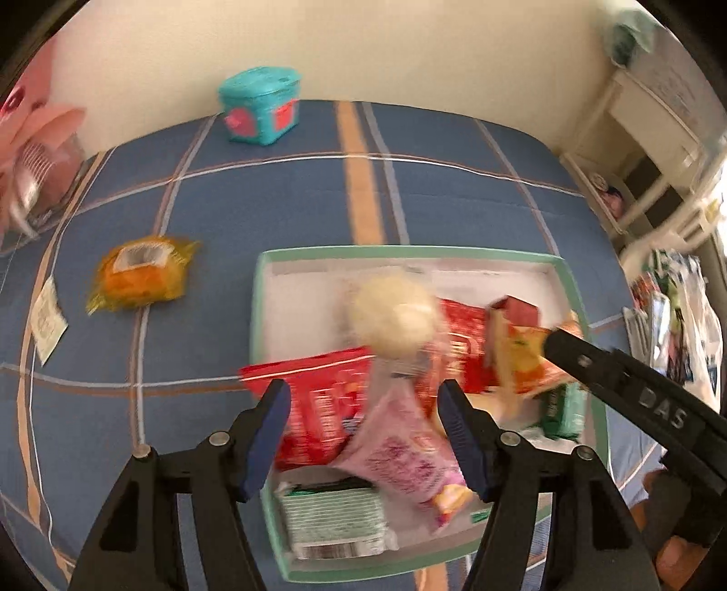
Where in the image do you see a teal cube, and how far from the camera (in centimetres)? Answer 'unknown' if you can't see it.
[259, 107], 22 centimetres
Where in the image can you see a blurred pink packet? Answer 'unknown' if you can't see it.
[400, 455]
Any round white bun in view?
Yes
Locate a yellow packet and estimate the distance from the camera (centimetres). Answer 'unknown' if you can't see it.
[141, 273], 16 centimetres
